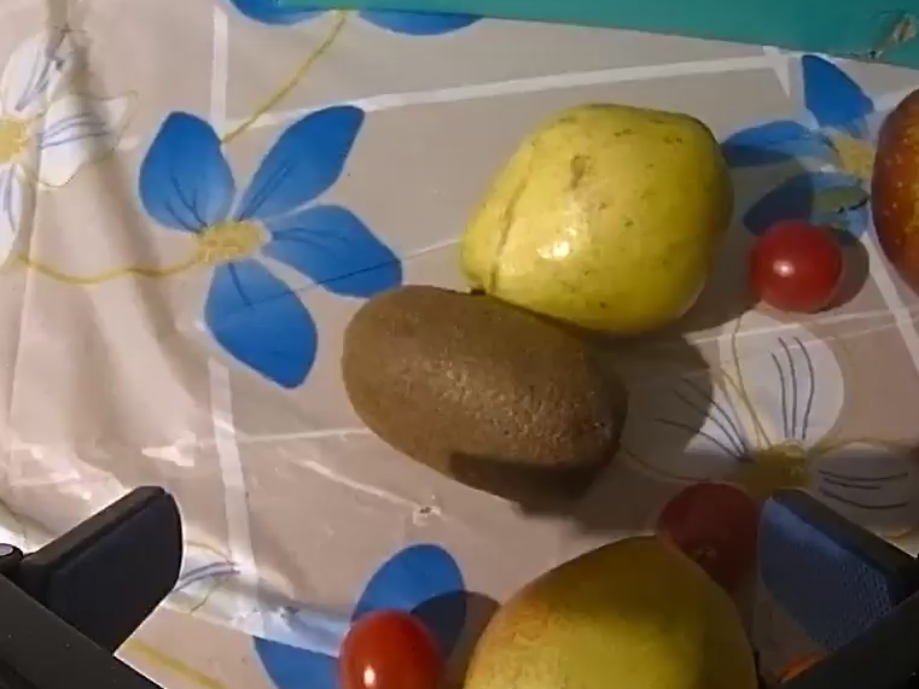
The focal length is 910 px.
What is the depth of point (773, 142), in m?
0.286
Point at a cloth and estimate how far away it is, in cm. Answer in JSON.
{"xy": [38, 225], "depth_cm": 27.8}
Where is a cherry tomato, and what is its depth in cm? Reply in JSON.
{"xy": [393, 660], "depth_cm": 18.7}
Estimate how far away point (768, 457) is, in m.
0.230
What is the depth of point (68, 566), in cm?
10.0
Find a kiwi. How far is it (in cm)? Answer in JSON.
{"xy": [487, 393], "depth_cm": 19.9}
